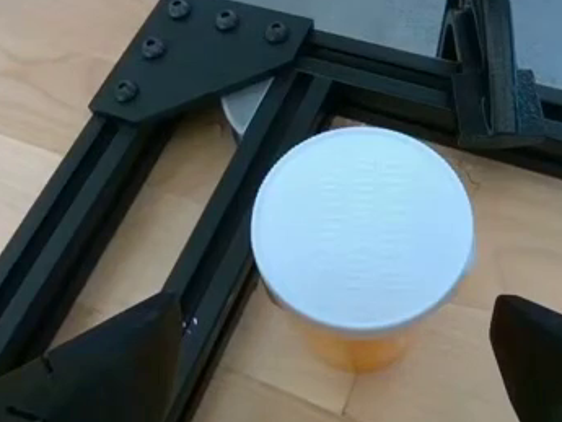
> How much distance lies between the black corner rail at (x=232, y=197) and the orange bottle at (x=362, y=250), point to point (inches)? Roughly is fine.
3 in.
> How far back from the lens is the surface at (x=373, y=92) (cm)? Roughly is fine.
18 cm.
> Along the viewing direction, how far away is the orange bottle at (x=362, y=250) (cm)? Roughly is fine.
11 cm.
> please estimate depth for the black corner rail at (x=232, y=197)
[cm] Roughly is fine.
17 cm.
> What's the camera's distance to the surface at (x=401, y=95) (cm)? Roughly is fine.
18 cm.
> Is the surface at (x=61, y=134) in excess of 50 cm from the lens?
Nope.
